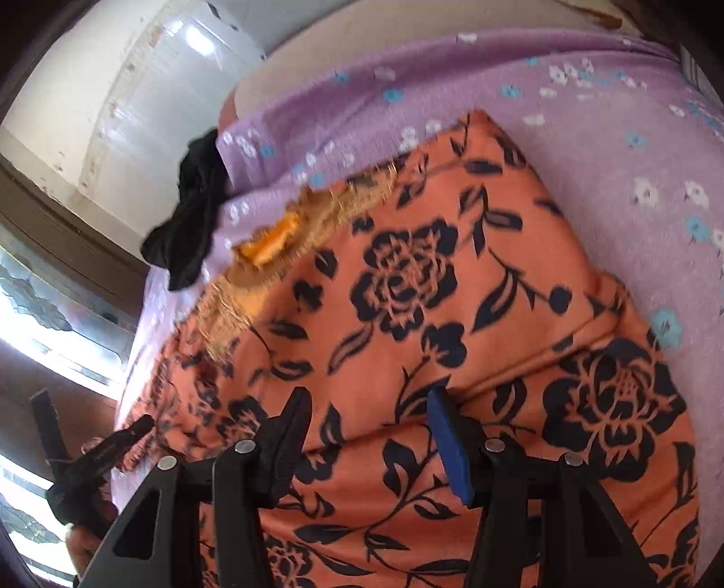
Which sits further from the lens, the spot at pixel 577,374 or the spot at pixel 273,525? the spot at pixel 273,525
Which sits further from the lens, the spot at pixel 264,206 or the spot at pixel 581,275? the spot at pixel 264,206
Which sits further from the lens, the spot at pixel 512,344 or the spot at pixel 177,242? the spot at pixel 177,242
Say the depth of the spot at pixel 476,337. ~11.9 cm
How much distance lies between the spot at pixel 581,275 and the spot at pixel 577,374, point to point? ~4.2 cm
